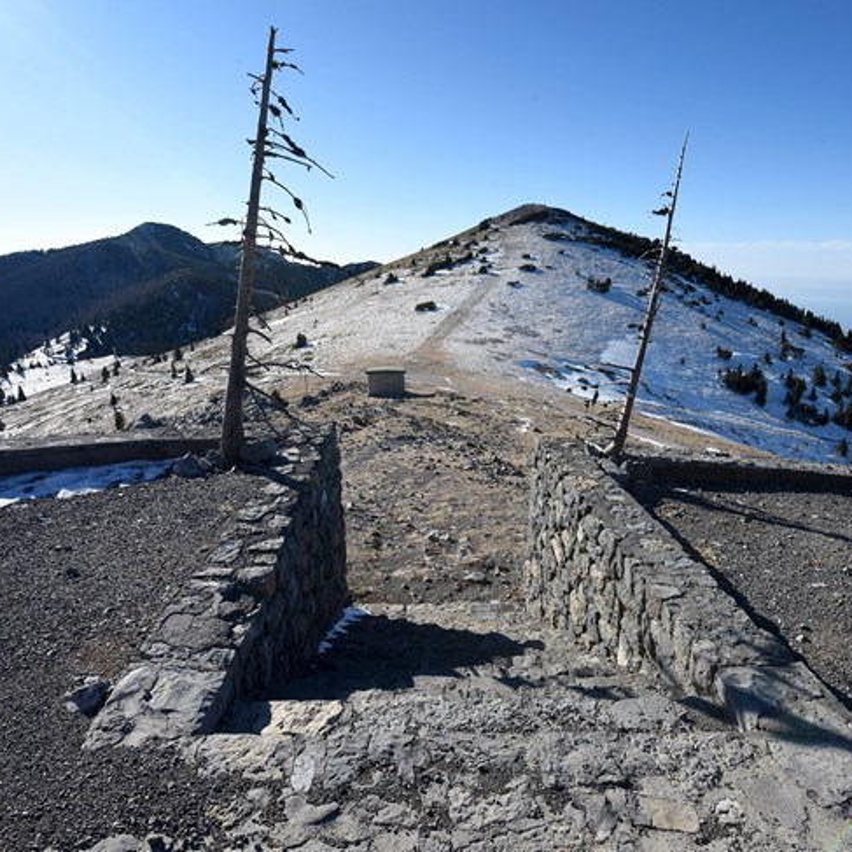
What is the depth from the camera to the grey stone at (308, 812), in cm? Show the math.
Edges: (285, 804), (338, 813)
Physical size across the view ≈ 26.1 cm
Apparent size = sqrt((338 - 285)^2 + (813 - 804)^2) = 54 px
Focal length ≈ 640 px
Depth = focal length * physical size / apparent size = 640 * 26.1 / 54 = 309.3 cm
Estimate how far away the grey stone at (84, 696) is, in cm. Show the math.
Edges: (101, 677), (71, 712)
Physical size across the view ≈ 29.1 cm
Apparent size = sqrt((101 - 71)^2 + (712 - 677)^2) = 46 px
Depth = focal length * physical size / apparent size = 640 * 29.1 / 46 = 404.9 cm
